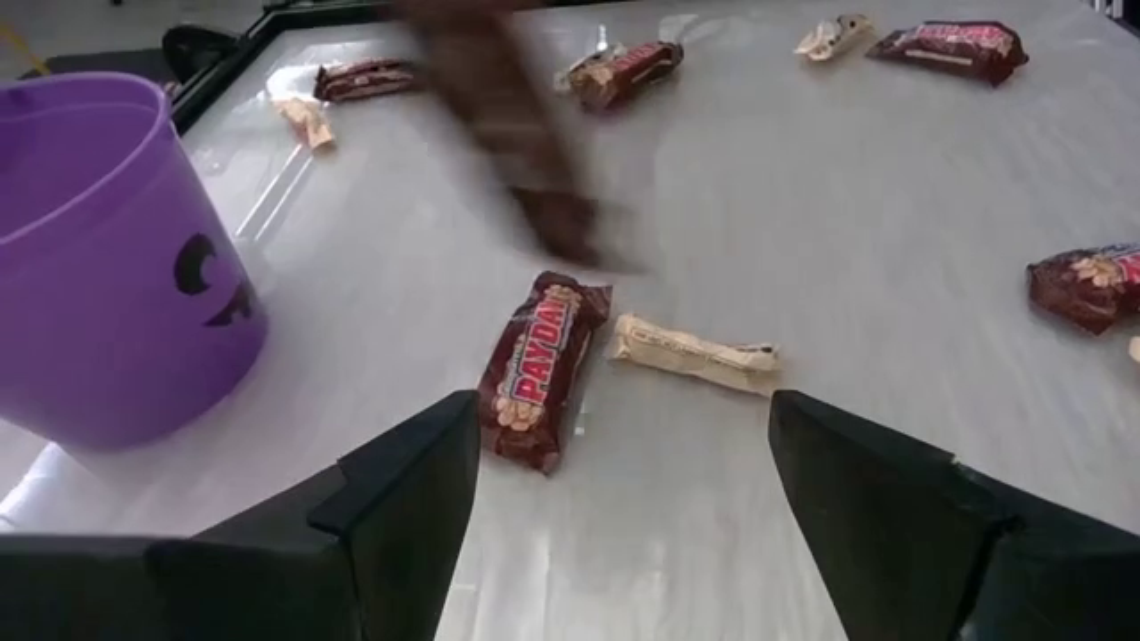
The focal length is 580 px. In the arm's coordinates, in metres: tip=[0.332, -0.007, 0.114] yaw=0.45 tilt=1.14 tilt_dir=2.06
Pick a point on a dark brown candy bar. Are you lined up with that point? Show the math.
Dark brown candy bar: pixel (971, 50)
Going straight down, the gripper lands at: (638, 629)
Error right in the picture: about 0.246 m
Error up in the picture: about 0.332 m
Picture right, in the arm's axes = (cos(yaw), sin(yaw)) = (cos(0.45), sin(0.45)) = (0.900, 0.435)
Picture up, in the arm's axes = (-sin(yaw), cos(yaw)) = (-0.435, 0.900)
Move = error right * picture right + error up * picture up = 0.246 * (0.900, 0.435) + 0.332 * (-0.435, 0.900) = (0.077, 0.406) m
Target = tip + move = (0.332, -0.007) + (0.077, 0.406) = (0.409, 0.399) m
Length of the move = sqrt(0.077^2 + 0.406^2) = 0.413 m
Lined up (within 0.02 m)? 0.413 >= 0.02, so no
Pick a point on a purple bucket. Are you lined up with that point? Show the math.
Purple bucket: pixel (132, 317)
Going straight down, the gripper lands at: (638, 629)
Error right in the picture: about -0.186 m
Error up in the picture: about 0.094 m
Picture right, in the arm's axes = (cos(yaw), sin(yaw)) = (cos(0.45), sin(0.45)) = (0.900, 0.435)
Picture up, in the arm's axes = (-sin(yaw), cos(yaw)) = (-0.435, 0.900)
Move = error right * picture right + error up * picture up = -0.186 * (0.900, 0.435) + 0.094 * (-0.435, 0.900) = (-0.208, 0.004) m
Target = tip + move = (0.332, -0.007) + (-0.208, 0.004) = (0.124, -0.003) m
Length of the move = sqrt((-0.208)^2 + 0.004^2) = 0.208 m
Lined up (within 0.02 m)? 0.208 >= 0.02, so no
